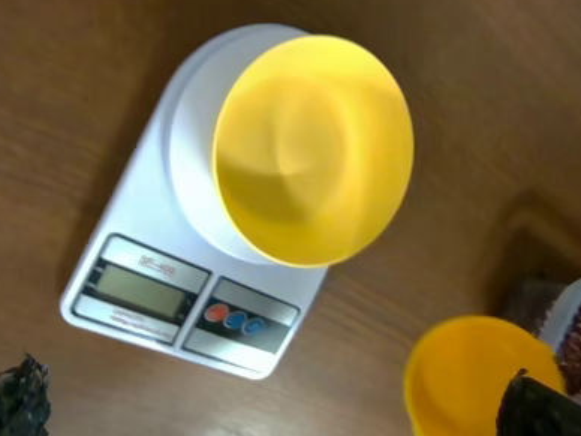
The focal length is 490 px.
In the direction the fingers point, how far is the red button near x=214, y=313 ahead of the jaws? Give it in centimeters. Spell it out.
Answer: Nineteen centimetres.
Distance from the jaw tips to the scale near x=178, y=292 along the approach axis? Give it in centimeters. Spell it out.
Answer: Eighteen centimetres.
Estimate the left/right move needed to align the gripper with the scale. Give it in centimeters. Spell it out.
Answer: Six centimetres left.
